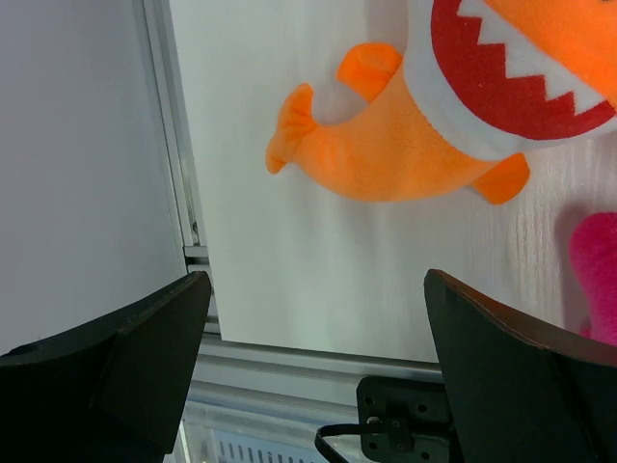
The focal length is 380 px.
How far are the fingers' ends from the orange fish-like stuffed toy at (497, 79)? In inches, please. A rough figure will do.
approximately 4 inches
